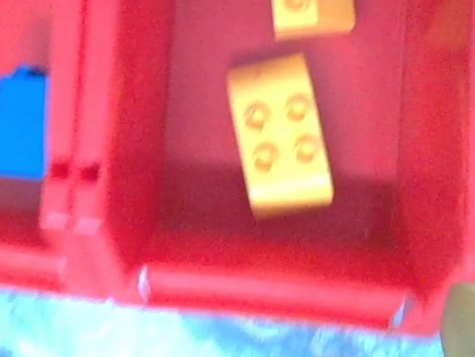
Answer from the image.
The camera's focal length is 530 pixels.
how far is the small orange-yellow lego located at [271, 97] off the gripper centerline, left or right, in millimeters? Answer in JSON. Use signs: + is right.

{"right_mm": 23}

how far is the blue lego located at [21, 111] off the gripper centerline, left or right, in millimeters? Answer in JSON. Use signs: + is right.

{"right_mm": -74}

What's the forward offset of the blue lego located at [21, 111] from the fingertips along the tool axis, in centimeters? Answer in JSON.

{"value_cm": 11.7}

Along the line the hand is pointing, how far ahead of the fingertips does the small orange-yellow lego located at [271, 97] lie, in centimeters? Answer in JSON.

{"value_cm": 12.0}

